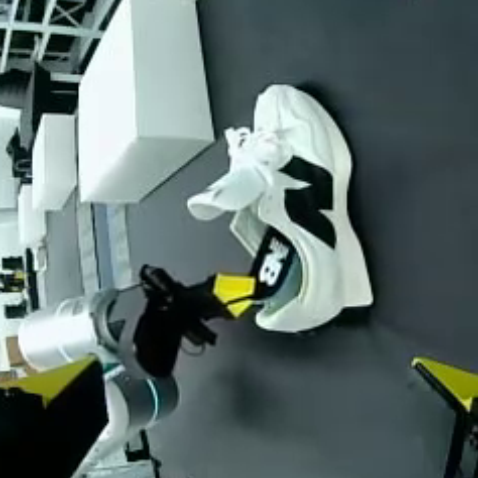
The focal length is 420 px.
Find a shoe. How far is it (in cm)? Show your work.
Pixel: (283, 188)
Opposite edges: (241, 130), (346, 307)
Size in pixels = sqrt((346 - 241)**2 + (307 - 130)**2) = 206 px
Physical size ~ 23.3 cm
Distance = focal length * physical size / size in pixels = 420 * 23.3 / 206 = 47.5 cm
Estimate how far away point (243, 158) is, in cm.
46.0
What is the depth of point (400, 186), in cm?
41.2
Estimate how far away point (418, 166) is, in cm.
39.5
